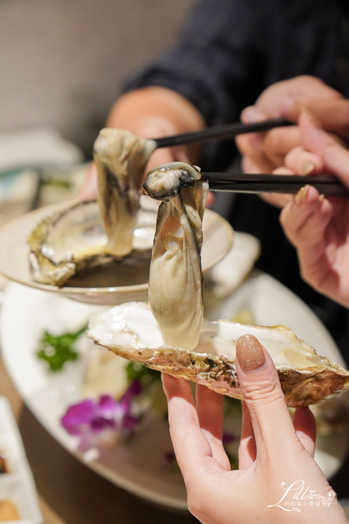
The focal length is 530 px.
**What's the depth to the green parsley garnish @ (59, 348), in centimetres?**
41.0 cm.

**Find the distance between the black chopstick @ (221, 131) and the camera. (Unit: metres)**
0.351 m, roughly.

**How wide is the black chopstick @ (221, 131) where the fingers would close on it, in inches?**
Approximately 0.3 in.

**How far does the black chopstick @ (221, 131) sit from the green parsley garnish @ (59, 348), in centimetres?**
I'd say 20.4 cm.

